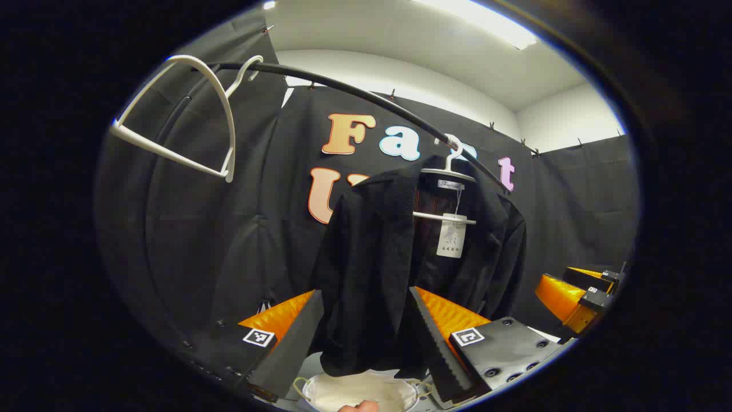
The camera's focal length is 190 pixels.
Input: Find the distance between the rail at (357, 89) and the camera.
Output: roughly 21.2 cm
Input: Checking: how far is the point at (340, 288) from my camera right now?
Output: roughly 30.1 cm
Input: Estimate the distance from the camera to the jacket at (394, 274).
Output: roughly 26.3 cm
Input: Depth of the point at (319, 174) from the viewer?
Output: roughly 87.8 cm
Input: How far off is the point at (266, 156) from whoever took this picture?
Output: roughly 84.8 cm
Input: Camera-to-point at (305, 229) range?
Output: roughly 86.7 cm
